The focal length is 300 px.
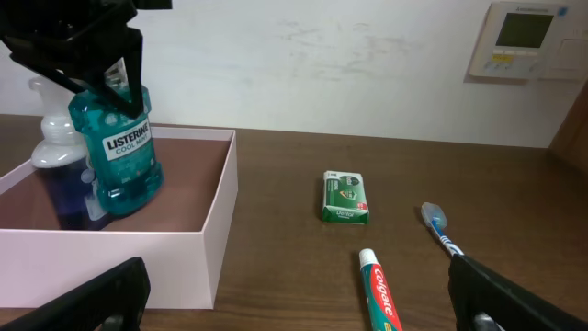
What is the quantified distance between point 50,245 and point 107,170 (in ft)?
0.314

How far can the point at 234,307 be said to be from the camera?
0.266 meters

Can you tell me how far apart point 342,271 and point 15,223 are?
0.320 meters

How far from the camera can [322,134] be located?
0.623 meters

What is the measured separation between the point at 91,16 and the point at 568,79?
2.543 ft

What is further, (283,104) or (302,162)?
(283,104)

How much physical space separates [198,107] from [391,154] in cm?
39.4

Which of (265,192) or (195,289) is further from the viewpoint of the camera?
(265,192)

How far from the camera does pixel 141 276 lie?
0.302 ft

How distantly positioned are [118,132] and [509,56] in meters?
0.661

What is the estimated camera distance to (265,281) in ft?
0.959

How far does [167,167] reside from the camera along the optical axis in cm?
40.3

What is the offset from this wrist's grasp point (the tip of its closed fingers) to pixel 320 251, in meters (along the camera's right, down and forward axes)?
(0.032, 0.062, 0.238)

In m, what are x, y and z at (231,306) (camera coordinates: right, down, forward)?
(-0.054, 0.128, 0.267)

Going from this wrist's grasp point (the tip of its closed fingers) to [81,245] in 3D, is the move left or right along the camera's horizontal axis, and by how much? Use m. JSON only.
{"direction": "left", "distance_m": 0.151}

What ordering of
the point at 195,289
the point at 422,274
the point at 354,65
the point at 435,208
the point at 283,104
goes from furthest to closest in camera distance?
the point at 283,104, the point at 354,65, the point at 435,208, the point at 422,274, the point at 195,289

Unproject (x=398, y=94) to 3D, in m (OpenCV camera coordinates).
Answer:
(0.212, -0.139, 0.591)

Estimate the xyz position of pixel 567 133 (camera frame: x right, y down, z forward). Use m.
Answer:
(0.562, -0.062, 0.602)

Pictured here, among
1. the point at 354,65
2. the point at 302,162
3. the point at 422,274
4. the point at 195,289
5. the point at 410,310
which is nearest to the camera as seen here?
the point at 195,289

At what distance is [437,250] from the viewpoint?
0.344 m

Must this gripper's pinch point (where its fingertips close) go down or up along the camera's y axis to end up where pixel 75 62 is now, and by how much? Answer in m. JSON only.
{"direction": "up", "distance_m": 0.108}

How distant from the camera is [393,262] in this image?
1.064 ft

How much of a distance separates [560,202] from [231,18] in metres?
0.612

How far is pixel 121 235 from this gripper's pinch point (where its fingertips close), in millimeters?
165

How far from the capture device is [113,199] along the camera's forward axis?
0.311m

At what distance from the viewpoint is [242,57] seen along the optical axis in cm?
56.1

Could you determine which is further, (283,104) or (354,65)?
(283,104)
